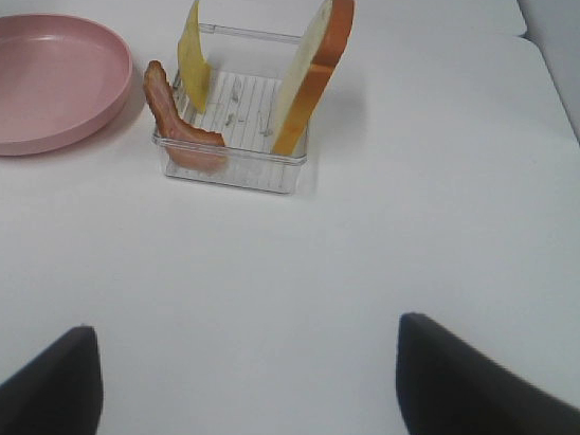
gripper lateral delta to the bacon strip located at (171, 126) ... Left: 5.2 centimetres
